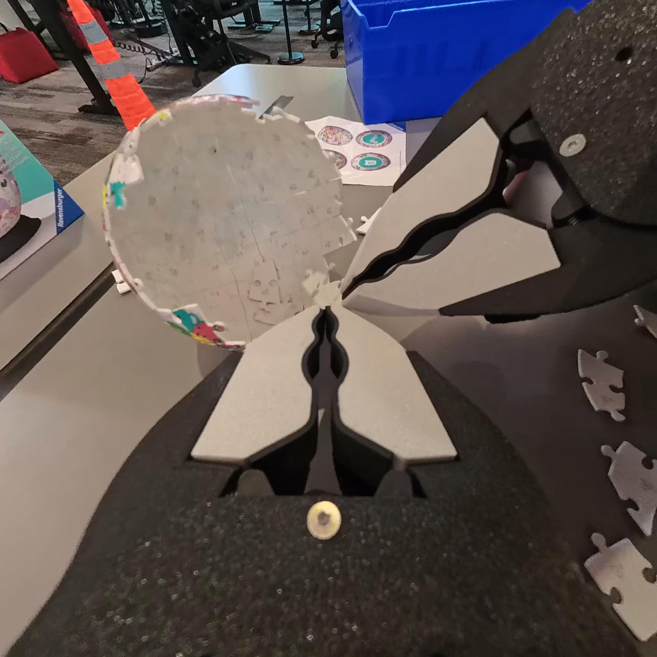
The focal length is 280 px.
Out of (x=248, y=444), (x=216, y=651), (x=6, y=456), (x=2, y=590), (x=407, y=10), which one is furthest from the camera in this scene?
(x=407, y=10)

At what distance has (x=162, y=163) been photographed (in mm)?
114

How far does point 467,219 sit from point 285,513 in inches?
4.68

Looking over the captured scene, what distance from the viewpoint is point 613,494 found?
14.2 cm

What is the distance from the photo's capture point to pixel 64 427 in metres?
0.178

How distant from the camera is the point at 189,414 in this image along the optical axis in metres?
0.073

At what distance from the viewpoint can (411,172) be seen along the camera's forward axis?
119 millimetres

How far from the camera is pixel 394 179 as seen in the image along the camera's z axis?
302mm

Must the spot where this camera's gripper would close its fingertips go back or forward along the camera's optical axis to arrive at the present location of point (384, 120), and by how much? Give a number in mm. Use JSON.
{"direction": "forward", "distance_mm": 228}

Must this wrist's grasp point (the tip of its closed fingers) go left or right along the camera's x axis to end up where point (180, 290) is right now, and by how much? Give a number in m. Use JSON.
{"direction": "left", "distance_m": 0.069}

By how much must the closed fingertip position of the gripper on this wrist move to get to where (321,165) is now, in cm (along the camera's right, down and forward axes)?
(-0.3, -7.9, 0.8)

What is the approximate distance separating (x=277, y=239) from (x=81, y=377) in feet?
0.571

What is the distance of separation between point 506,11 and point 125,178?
416 millimetres

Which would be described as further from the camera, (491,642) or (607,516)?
(607,516)

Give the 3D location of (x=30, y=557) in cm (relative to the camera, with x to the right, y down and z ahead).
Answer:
(-15.4, 11.9, 14.3)

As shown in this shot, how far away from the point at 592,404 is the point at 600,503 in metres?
0.053

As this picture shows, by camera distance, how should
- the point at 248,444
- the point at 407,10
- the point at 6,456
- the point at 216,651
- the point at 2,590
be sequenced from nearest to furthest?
1. the point at 216,651
2. the point at 248,444
3. the point at 2,590
4. the point at 6,456
5. the point at 407,10

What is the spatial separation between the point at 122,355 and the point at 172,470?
0.615 feet

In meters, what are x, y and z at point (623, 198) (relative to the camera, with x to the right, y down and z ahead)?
(0.081, -0.036, 0.076)

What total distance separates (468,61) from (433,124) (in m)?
0.065

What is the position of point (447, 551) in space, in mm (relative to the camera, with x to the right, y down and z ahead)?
(20, 37, 45)

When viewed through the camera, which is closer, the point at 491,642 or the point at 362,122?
the point at 491,642

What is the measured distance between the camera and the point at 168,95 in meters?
2.250

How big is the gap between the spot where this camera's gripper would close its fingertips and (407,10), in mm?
350

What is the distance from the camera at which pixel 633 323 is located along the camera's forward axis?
0.632ft

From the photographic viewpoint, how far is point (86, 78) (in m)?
1.892

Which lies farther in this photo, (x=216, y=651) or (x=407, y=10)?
(x=407, y=10)
